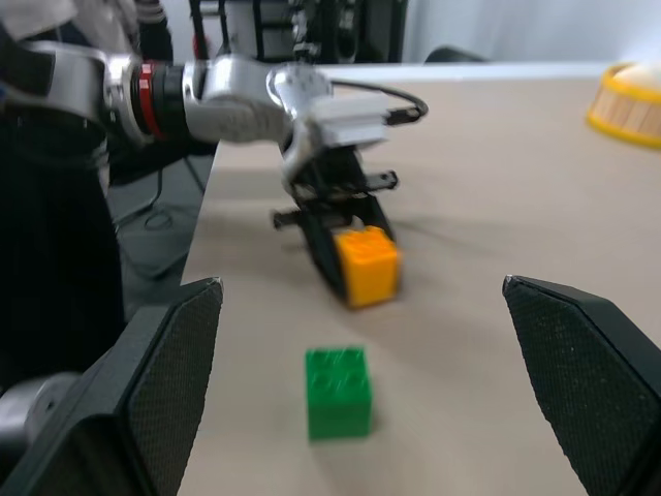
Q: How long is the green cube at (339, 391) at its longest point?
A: Approx. 44 mm
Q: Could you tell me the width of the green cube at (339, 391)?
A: Approx. 29 mm
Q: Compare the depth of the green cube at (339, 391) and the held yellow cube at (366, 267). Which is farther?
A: The held yellow cube
